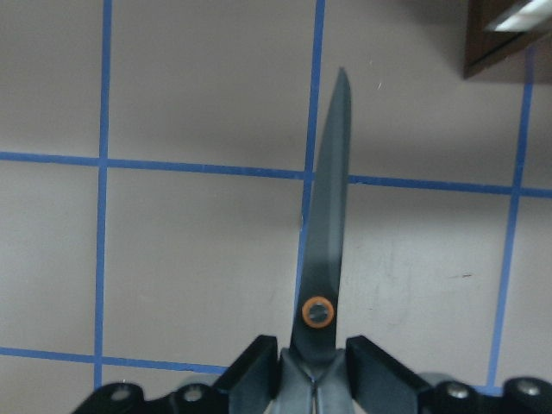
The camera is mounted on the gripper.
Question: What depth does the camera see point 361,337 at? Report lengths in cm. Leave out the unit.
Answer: 14.9

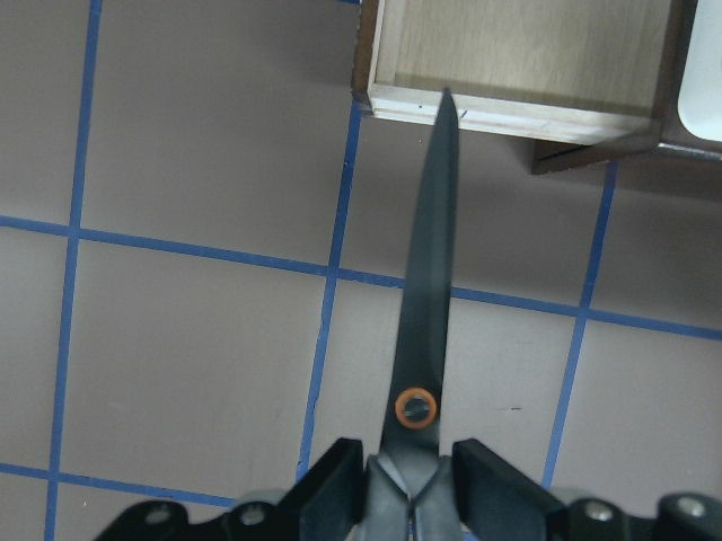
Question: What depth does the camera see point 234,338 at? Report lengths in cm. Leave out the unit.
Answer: 49.3

